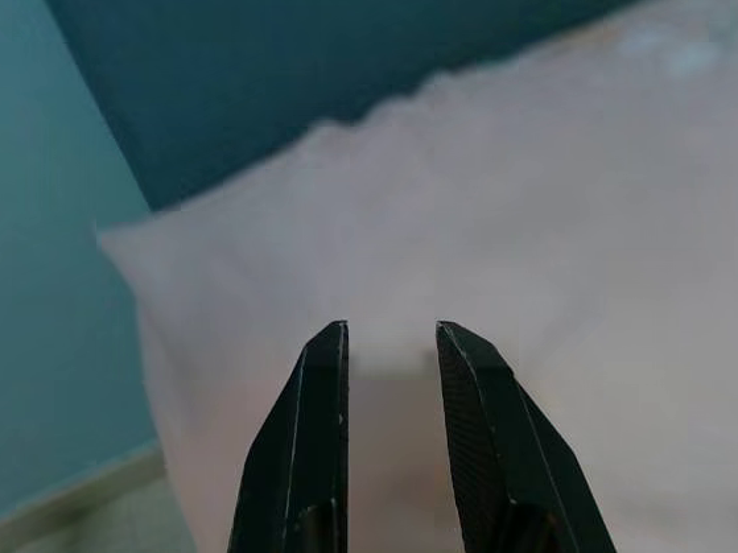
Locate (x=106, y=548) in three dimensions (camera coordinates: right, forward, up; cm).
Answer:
(-39.8, 80.0, -41.1)

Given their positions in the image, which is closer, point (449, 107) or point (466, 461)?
point (466, 461)

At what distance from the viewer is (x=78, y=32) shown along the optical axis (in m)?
0.34

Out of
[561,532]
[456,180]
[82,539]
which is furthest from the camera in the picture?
[82,539]

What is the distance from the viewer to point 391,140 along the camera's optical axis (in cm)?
33.3

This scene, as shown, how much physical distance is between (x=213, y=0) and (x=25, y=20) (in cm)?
15.7

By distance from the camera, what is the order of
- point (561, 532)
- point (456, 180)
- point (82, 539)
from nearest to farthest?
point (561, 532) < point (456, 180) < point (82, 539)

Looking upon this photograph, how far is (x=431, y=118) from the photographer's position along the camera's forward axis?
0.34 meters

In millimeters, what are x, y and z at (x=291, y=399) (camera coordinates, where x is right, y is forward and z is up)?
(-12, 82, -19)

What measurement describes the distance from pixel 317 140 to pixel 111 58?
0.16 metres

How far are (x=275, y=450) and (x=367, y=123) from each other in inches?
12.03

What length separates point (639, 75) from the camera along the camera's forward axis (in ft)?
1.12

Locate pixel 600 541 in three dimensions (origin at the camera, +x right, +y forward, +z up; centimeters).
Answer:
(2.8, 6.7, -3.3)

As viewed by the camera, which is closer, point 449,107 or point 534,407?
point 534,407

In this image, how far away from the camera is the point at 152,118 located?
388 mm

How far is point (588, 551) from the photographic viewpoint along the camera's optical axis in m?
0.07

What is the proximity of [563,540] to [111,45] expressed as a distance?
1.294 feet

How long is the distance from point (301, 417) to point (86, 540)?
92.5cm

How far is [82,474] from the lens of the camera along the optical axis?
0.79m

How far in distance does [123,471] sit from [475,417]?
86.6cm

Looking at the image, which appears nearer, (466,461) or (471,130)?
(466,461)

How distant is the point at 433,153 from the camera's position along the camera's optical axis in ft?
1.04

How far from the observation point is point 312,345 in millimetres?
99
